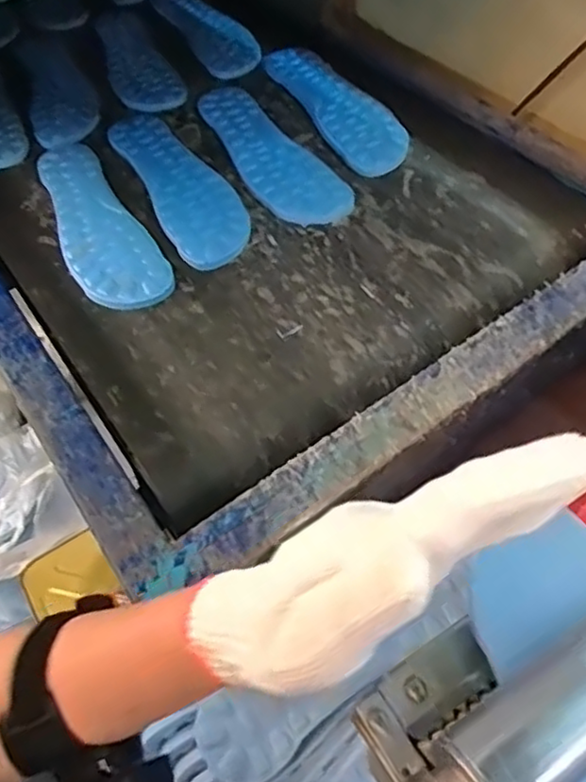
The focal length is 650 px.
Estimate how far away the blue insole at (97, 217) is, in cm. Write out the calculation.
Edge pixels: (42, 154), (146, 307)
True size: about 18.9 cm
Size in pixels = sqrt((146 - 42)^2 + (307 - 154)^2) = 185 px
Depth = focal length * true size / size in pixels = 650 * 18.9 / 185 = 66.4 cm
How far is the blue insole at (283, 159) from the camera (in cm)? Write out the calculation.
Edge pixels: (200, 98), (338, 222)
True size: about 20.3 cm
Size in pixels = sqrt((338 - 200)^2 + (222 - 98)^2) = 186 px
Depth = focal length * true size / size in pixels = 650 * 20.3 / 186 = 70.9 cm
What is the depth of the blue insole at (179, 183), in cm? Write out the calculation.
Edge pixels: (135, 115), (233, 262)
True size: about 18.7 cm
Size in pixels = sqrt((233 - 135)^2 + (262 - 115)^2) = 177 px
Depth = focal length * true size / size in pixels = 650 * 18.7 / 177 = 68.7 cm
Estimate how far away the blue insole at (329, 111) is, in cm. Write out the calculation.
Edge pixels: (285, 49), (395, 170)
True size: about 19.1 cm
Size in pixels = sqrt((395 - 285)^2 + (170 - 49)^2) = 164 px
Depth = focal length * true size / size in pixels = 650 * 19.1 / 164 = 75.7 cm
